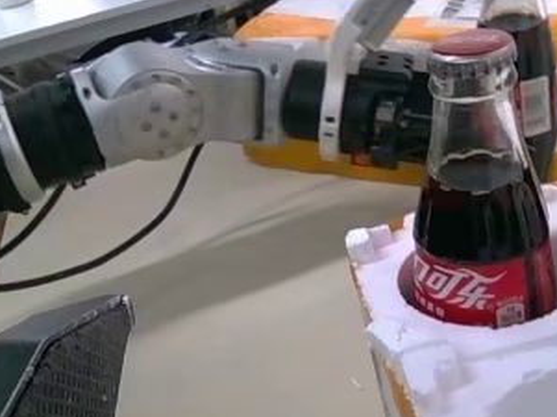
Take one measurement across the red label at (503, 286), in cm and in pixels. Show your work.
Real size ~ 4.8 cm
Edge pixels: (413, 289), (553, 285)
Apparent size = sqrt((553 - 413)**2 + (289 - 285)**2) = 140 px
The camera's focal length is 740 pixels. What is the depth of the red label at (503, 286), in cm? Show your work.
Distance from the camera = focal length * real size / apparent size = 740 * 4.8 / 140 = 25.4 cm
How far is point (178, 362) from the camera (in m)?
0.425
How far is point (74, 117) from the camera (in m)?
0.416
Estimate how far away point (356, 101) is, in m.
0.413
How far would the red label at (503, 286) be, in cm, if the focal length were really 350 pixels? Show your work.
Distance from the camera = focal length * real size / apparent size = 350 * 4.8 / 140 = 12.0 cm
